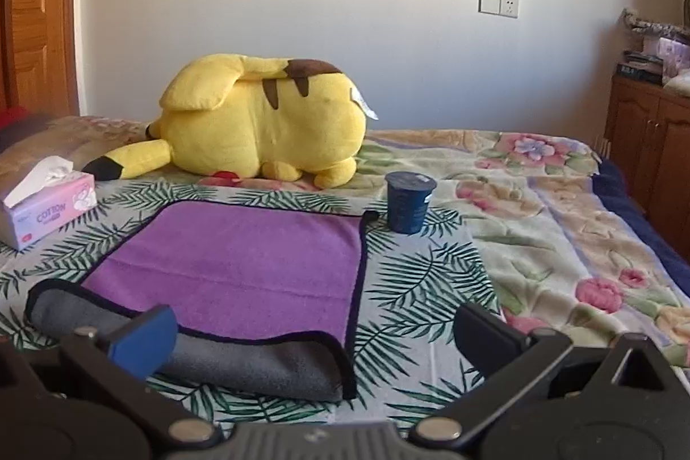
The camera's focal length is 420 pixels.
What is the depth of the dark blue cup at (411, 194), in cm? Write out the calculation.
Actual size ≈ 8.1 cm
Edge pixels: (411, 172), (411, 234)
Apparent size = 234 - 172 = 62 px
Depth = focal length · actual size / apparent size = 420 · 8.1 / 62 = 54.9 cm
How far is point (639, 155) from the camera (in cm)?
126.8
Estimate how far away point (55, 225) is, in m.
0.488
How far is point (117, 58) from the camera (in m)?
1.742
